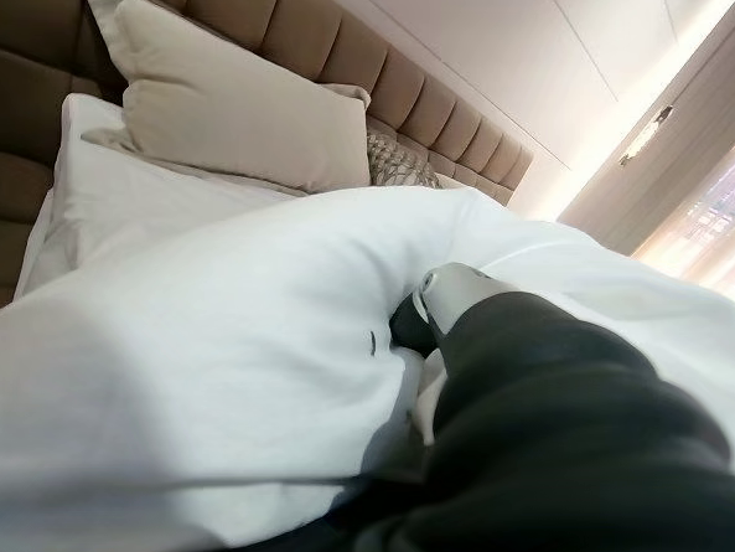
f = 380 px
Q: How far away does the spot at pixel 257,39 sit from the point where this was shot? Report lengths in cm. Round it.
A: 98
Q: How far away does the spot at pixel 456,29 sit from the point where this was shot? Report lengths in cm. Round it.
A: 142
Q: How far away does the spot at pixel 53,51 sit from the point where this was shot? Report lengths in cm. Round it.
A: 76
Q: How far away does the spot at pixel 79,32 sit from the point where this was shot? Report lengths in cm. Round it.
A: 77
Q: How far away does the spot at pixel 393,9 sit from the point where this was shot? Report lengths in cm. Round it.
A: 127
